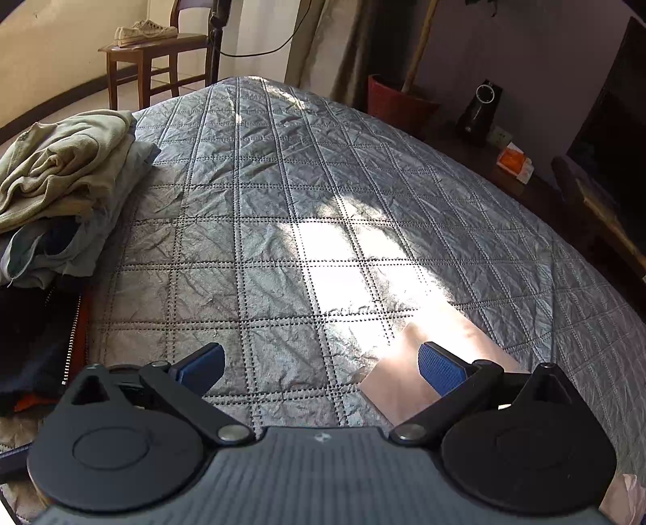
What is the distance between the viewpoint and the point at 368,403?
17.5cm

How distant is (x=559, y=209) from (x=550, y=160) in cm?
28.6

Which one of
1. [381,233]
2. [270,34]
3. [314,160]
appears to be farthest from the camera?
[270,34]

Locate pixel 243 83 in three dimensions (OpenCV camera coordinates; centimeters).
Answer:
(-14.8, -36.4, 47.8)

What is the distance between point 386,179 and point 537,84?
1.08m

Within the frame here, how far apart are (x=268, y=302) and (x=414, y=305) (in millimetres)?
114

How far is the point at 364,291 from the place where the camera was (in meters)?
0.23

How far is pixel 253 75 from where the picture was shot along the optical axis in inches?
37.68

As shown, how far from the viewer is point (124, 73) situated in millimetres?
1347

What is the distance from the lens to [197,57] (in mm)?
1162

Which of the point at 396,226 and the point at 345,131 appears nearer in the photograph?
the point at 396,226

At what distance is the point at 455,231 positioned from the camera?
1.011 feet

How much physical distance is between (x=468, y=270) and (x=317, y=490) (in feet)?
0.91

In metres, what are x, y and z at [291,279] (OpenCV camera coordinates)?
(-0.022, 0.004, 0.222)

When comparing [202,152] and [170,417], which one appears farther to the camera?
[202,152]

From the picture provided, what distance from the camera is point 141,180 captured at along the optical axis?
0.848ft

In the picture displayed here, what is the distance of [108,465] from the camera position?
39mm

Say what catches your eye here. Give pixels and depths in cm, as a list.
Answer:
- pink garment (408, 380): 19.0 cm
